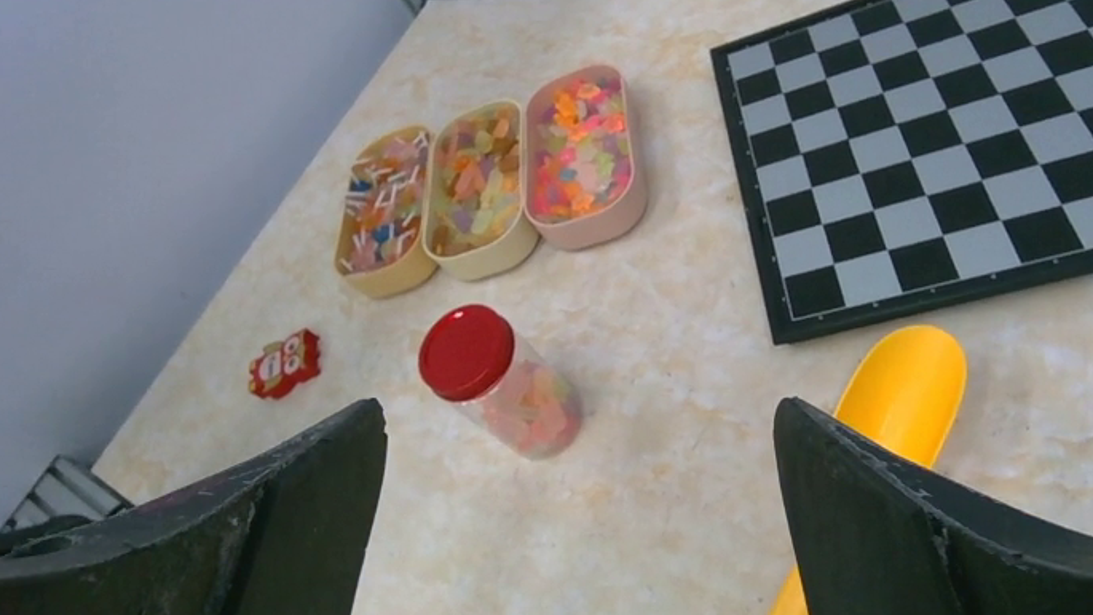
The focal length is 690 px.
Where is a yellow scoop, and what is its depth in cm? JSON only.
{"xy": [905, 388], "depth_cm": 38.9}
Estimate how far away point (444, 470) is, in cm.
54.0
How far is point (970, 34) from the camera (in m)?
0.531
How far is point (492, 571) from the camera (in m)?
0.482
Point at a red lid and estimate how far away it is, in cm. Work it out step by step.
Pixel: (469, 339)
Edge pixels: (430, 388), (501, 317)
Size in the image = sqrt((501 - 430)**2 + (388 - 317)**2) = 100 px
Physical size ~ 6.2 cm
Depth = focal length * physical size / size in the image = 690 * 6.2 / 100 = 42.8 cm
